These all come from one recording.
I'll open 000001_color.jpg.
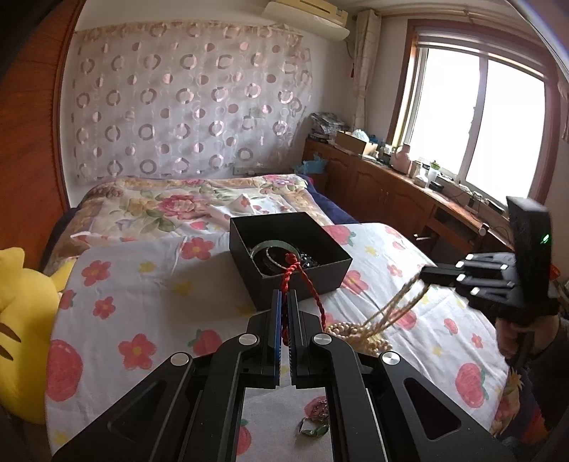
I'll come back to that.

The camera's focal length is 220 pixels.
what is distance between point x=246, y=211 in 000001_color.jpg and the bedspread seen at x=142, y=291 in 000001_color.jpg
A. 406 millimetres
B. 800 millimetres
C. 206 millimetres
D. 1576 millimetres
B
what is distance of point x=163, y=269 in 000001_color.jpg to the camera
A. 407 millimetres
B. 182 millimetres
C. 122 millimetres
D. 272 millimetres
D
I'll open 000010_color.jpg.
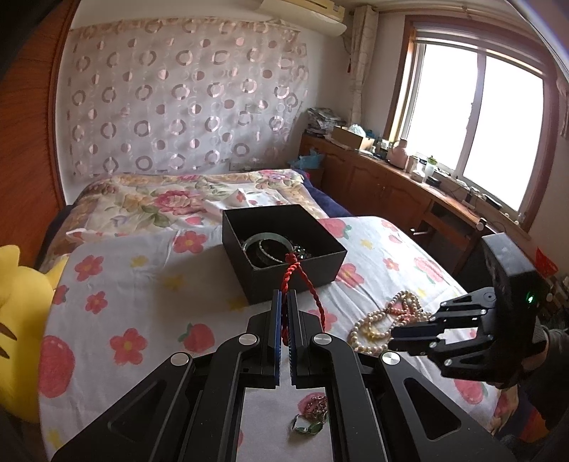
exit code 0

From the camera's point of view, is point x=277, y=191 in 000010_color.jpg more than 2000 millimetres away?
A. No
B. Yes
A
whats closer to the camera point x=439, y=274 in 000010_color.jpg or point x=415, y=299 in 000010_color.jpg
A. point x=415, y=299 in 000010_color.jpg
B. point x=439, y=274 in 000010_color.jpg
A
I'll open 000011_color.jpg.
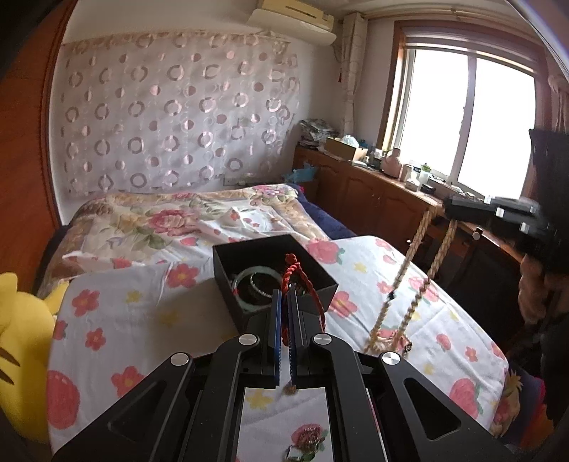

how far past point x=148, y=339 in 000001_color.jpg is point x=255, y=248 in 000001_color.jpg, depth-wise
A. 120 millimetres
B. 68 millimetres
A
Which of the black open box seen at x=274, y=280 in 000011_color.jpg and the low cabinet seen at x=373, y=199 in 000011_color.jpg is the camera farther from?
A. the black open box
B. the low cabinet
B
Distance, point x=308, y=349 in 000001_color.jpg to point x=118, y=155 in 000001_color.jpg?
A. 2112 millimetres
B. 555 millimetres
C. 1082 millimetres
A
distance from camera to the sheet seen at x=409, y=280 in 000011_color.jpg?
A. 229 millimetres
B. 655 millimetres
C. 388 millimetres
C
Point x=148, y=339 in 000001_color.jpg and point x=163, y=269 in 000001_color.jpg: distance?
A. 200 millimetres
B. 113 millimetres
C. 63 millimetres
B
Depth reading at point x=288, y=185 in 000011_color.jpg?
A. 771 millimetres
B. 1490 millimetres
B
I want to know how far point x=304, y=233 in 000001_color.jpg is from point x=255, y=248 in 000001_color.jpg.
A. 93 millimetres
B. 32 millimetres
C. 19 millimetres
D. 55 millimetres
A
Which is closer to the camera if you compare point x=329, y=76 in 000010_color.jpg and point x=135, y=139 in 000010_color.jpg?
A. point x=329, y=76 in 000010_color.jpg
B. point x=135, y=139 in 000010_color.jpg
B
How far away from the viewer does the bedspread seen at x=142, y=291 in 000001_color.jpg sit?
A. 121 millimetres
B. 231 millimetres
B
